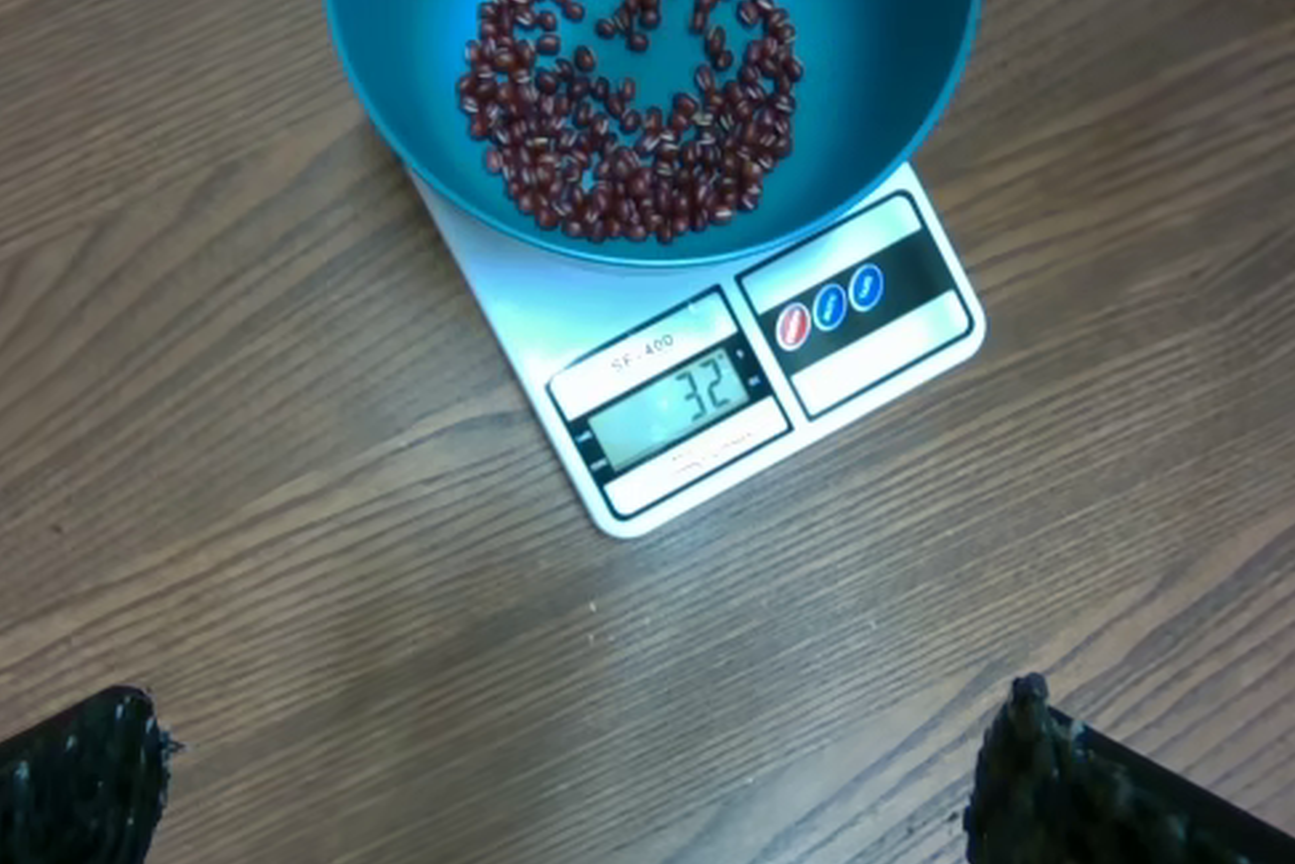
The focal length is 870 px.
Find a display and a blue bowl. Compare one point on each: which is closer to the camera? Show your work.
Display: pixel (698, 394), depth ≈ 29.1 cm
Blue bowl: pixel (881, 6), depth ≈ 25.7 cm
Comparison: 25.7 < 29.1
Closer: blue bowl
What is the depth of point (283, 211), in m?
0.314
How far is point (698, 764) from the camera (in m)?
0.297
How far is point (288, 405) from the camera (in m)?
0.307
